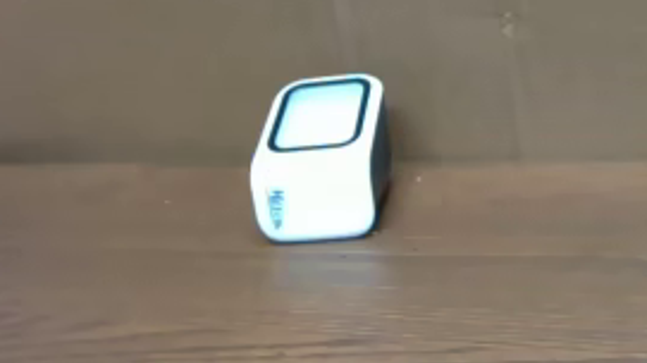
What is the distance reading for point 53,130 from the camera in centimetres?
88.7

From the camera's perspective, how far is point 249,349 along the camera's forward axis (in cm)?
47.4

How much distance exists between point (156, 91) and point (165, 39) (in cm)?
5.9

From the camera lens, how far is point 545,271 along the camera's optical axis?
0.476 meters

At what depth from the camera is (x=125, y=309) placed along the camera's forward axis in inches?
21.74

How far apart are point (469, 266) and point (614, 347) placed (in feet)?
0.424

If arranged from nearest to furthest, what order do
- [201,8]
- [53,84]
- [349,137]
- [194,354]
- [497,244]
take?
[194,354], [497,244], [349,137], [201,8], [53,84]

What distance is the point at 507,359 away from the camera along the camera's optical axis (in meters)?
0.406

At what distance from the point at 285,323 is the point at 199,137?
0.348m

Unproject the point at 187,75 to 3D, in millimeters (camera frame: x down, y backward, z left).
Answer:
(-101, -771, 124)

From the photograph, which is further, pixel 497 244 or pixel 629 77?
pixel 629 77

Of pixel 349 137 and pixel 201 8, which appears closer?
pixel 349 137

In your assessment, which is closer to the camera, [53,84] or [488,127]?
[488,127]

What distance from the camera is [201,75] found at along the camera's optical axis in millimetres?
763

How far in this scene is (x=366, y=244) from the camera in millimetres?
565

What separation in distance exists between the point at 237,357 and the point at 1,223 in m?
0.369

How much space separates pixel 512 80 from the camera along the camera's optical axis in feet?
2.037

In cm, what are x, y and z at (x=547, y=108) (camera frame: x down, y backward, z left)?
(-6.0, -61.7, -18.5)

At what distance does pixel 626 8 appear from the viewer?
55.3 cm

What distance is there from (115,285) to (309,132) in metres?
0.175

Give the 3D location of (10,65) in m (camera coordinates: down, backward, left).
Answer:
(-0.120, -0.872, 0.315)

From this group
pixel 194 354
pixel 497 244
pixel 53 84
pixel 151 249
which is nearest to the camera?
pixel 194 354

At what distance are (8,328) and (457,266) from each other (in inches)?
11.91
